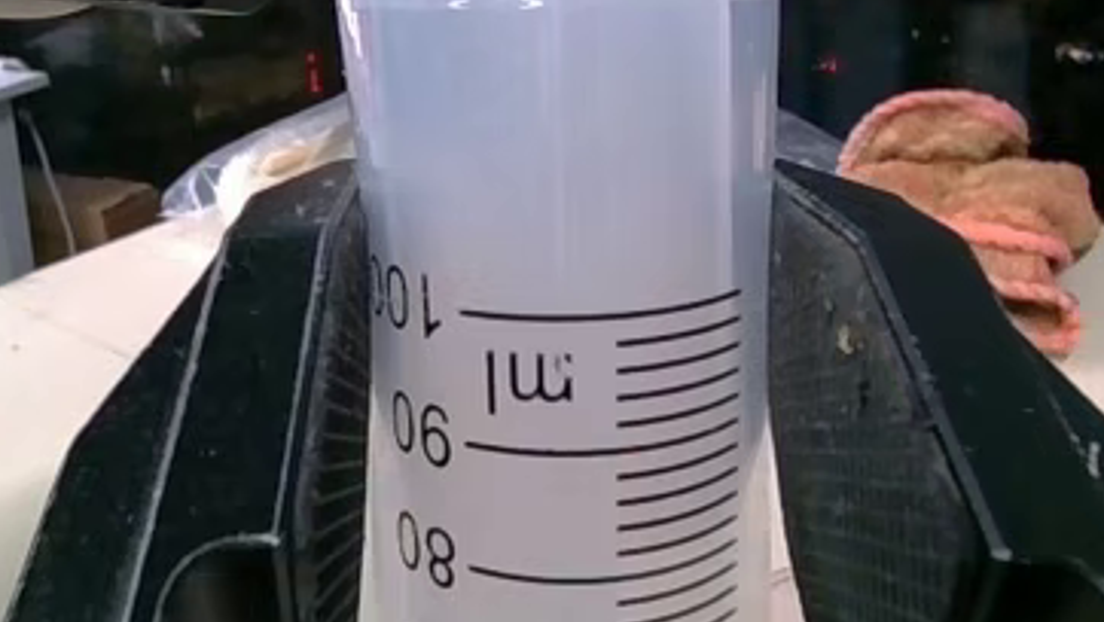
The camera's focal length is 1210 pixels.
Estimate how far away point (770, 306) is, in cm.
9.2
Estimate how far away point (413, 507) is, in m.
0.09
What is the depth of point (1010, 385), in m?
0.06
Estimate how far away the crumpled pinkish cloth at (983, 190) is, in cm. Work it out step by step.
Physical span ≈ 11.2 cm
Edges: (883, 103), (1072, 267)
Apparent span = √((1072 − 883)² + (267 − 103)²) = 250 px
Distance = focal length × physical span / apparent span = 1210 × 11.2 / 250 = 54.2 cm
